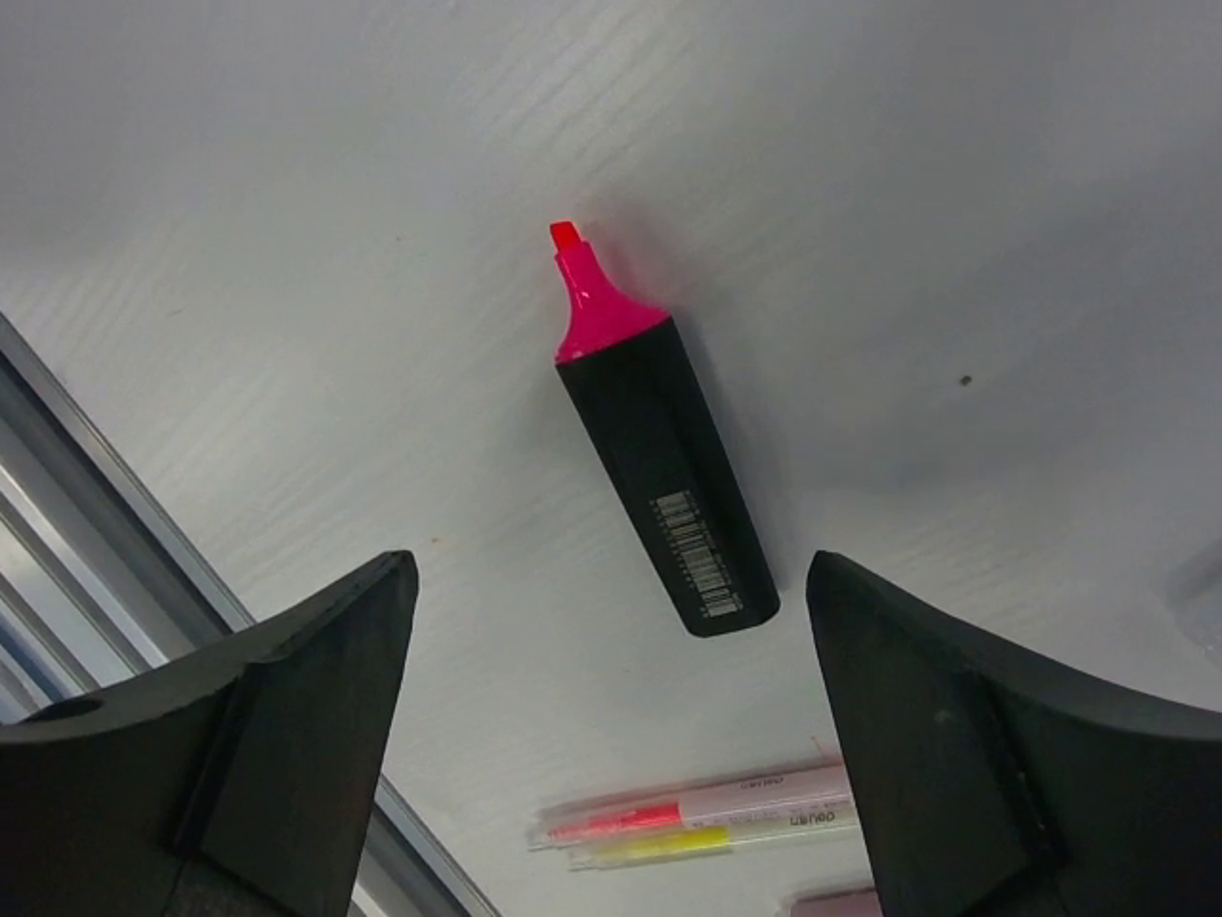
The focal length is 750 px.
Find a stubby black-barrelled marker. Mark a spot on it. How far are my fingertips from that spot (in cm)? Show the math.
Where the fingertips would meet: at (609, 564), depth ≈ 14.9 cm
Stubby black-barrelled marker: at (621, 358), depth ≈ 15.3 cm
Ahead = object depth - fingertip depth = 15.3 - 14.9 = 0.4 cm
Right of the fingertips ≈ 0.2 cm
Down from the fingertips ≈ -4.1 cm
Total distance = √(ahead² + right² + down²) = √(0.4² + 0.2² + (-4.1)²) = 4.1 cm
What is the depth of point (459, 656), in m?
0.214
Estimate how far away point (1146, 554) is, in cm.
15.3
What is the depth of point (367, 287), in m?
0.179
